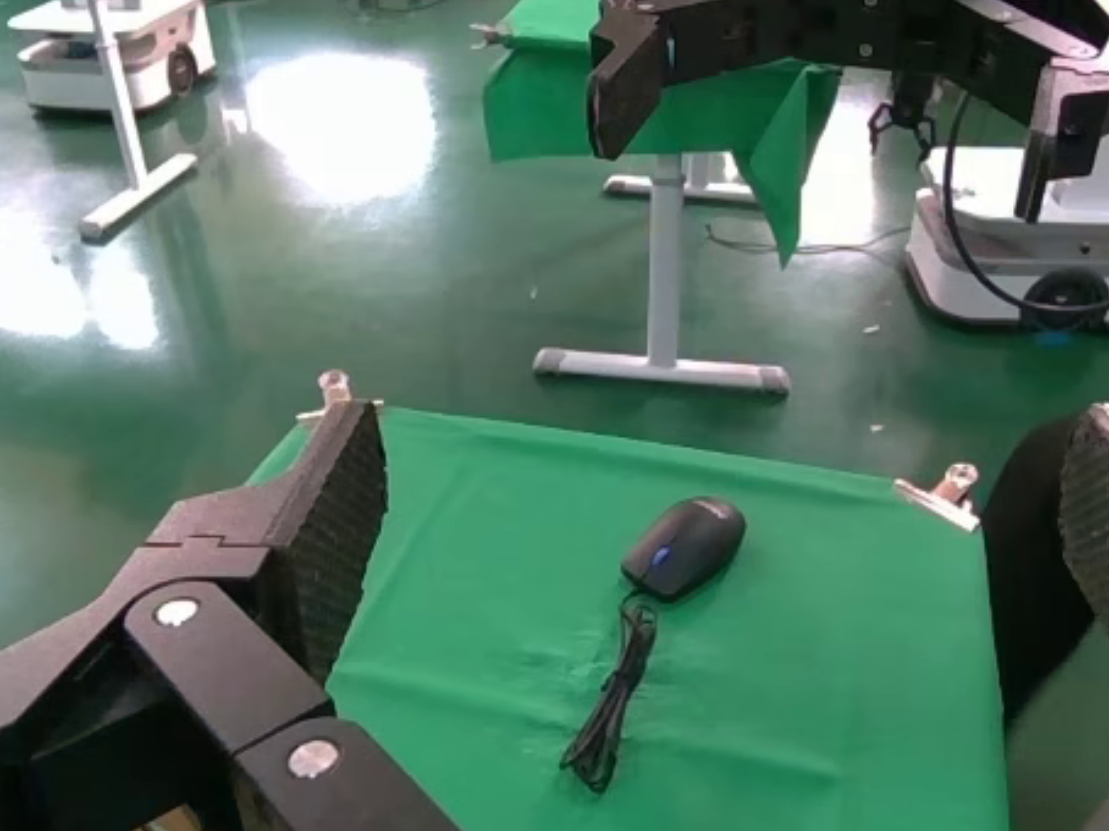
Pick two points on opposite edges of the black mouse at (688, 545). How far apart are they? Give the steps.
Physical span ~ 8.6 cm
Opposite edges: (645, 589), (729, 505)
Span in the image = sqrt((729 - 645)**2 + (589 - 505)**2) = 119 px
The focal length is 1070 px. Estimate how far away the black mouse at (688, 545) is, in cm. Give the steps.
Distance = focal length * physical span / span in the image = 1070 * 8.6 / 119 = 77.3 cm
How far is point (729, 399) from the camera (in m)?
2.068
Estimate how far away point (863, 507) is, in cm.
83.2
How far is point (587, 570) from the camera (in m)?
0.763
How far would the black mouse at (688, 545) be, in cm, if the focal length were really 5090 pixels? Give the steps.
Distance = focal length * physical span / span in the image = 5090 * 8.6 / 119 = 367.8 cm
